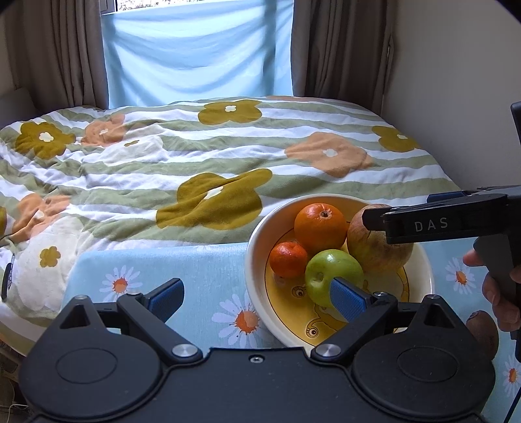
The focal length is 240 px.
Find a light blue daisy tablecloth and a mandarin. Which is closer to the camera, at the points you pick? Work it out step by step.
Light blue daisy tablecloth: pixel (195, 270), depth ≈ 25.2 cm
Mandarin: pixel (288, 259), depth ≈ 22.1 cm
Comparison: 22.1 < 25.2
Closer to the camera: mandarin
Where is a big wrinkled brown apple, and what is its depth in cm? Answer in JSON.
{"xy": [374, 251], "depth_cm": 20.1}
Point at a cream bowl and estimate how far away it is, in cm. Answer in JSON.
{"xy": [256, 247], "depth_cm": 23.2}
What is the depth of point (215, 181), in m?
0.637
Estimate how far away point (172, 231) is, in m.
0.506
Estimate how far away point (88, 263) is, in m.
0.246
